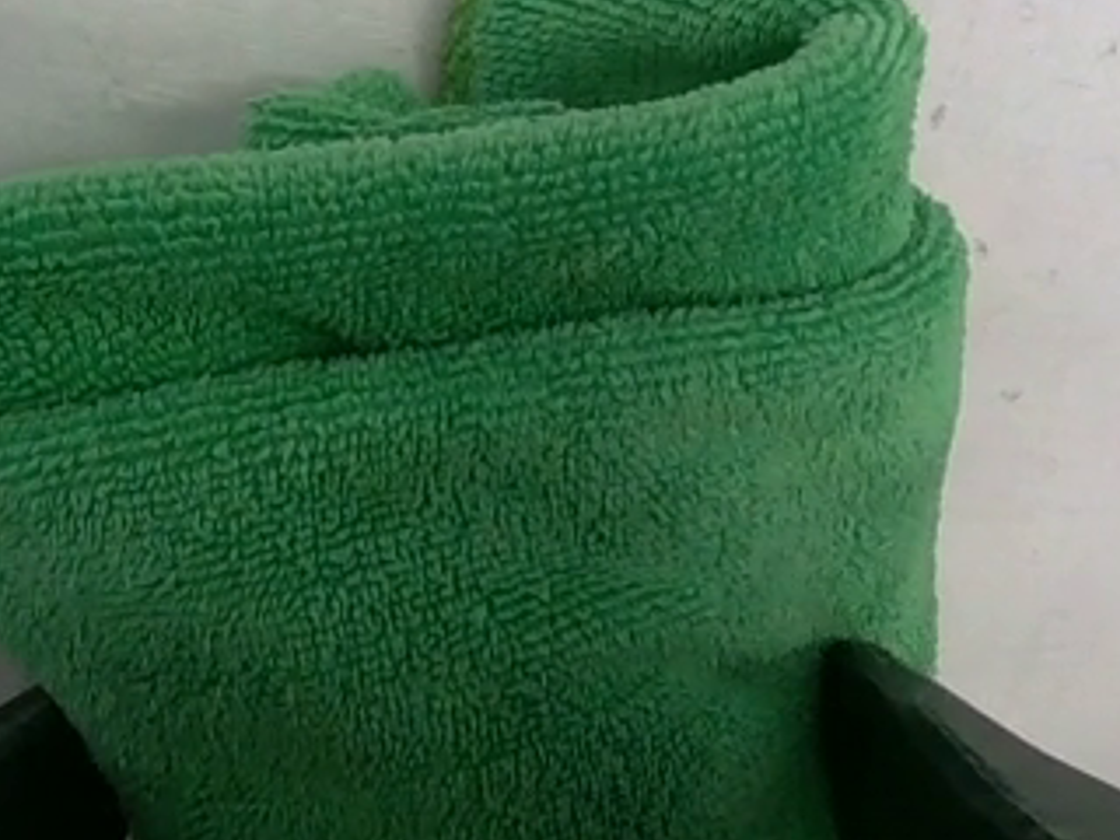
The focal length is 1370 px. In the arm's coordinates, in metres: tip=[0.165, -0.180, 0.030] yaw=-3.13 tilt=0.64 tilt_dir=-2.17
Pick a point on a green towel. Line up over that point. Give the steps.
Green towel: pixel (425, 470)
Going straight down, the gripper lands at: (486, 670)
Error right in the image: about -0.016 m
Error up in the image: about 0.034 m
Image right, in the arm's axes = (cos(yaw), sin(yaw)) = (cos(-3.13), sin(-3.13)) = (-1.000, -0.012)
Image up, in the arm's axes = (-sin(yaw), cos(yaw)) = (0.012, -1.000)
Move = error right * image right + error up * image up = -0.016 * (-1.000, -0.012) + 0.034 * (0.012, -1.000) = (0.016, -0.034) m
Target = tip + move = (0.165, -0.180) + (0.016, -0.034) = (0.181, -0.214) m
Distance to move = sqrt(0.016^2 + (-0.034)^2) = 0.038 m
Lined up to begin with (within 0.02 m)? 0.038 >= 0.02, so no
